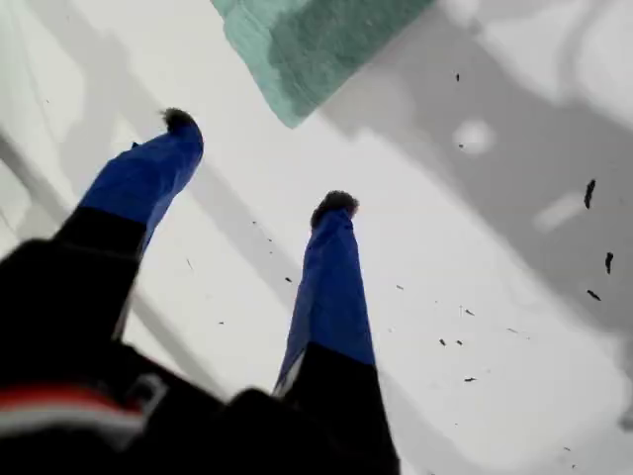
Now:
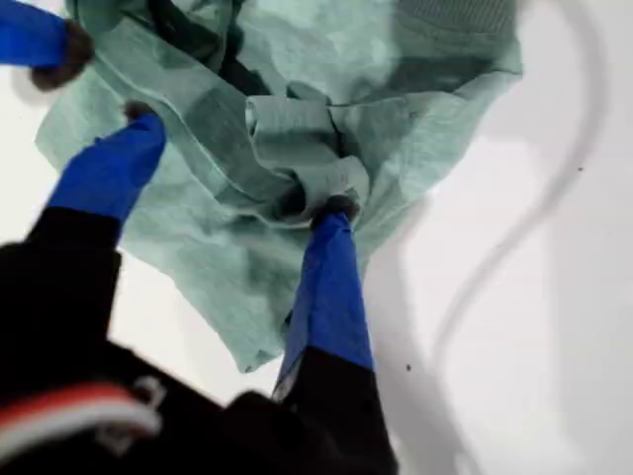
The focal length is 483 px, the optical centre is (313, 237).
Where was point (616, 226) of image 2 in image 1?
out of view
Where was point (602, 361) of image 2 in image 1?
out of view
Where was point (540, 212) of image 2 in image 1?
out of view
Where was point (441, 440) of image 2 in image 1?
out of view
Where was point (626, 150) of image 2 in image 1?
out of view
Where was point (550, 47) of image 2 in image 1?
out of view
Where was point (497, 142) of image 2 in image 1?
out of view
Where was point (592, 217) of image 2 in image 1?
out of view
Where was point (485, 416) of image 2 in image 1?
out of view
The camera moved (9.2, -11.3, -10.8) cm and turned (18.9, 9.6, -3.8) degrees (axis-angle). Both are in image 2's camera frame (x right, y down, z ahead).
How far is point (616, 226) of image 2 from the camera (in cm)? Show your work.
Same point in image 1: out of view, so can't triangulate
Estimated depth ≈ 18.5 cm
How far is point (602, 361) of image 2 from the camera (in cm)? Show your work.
Same point in image 1: out of view, so can't triangulate
Estimated depth ≈ 19.9 cm
